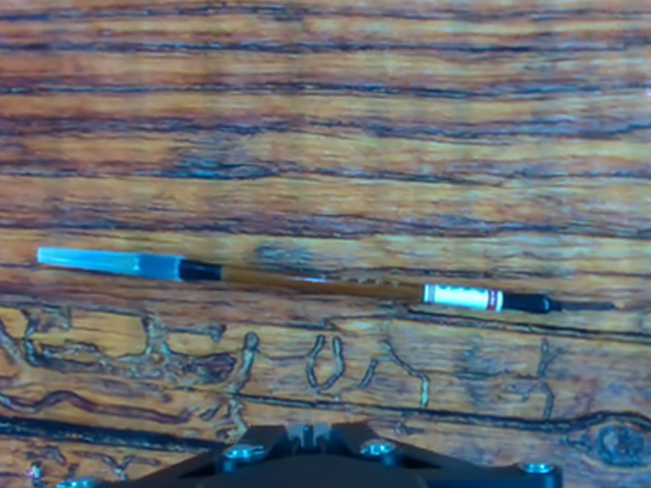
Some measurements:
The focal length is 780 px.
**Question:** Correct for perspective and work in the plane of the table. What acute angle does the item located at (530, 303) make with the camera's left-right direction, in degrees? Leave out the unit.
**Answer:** 0

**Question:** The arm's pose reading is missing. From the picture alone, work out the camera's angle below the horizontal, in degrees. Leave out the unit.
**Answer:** 86

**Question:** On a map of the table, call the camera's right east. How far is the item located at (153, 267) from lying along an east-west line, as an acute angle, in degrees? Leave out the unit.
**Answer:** 6

